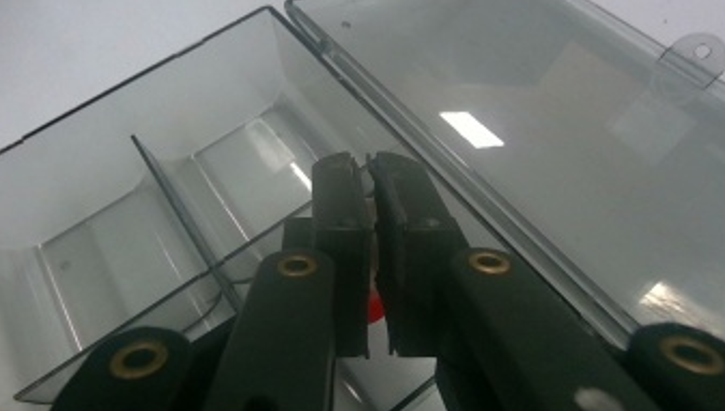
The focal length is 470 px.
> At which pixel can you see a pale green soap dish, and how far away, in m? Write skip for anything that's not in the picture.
skip
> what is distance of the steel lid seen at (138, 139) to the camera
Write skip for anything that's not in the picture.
skip
> what depth is the lid seen at (566, 121) at
Write skip for anything that's not in the picture.
0.180 metres
> Next: the spot at (607, 158) or the spot at (59, 13), which is closer to the camera?
the spot at (607, 158)
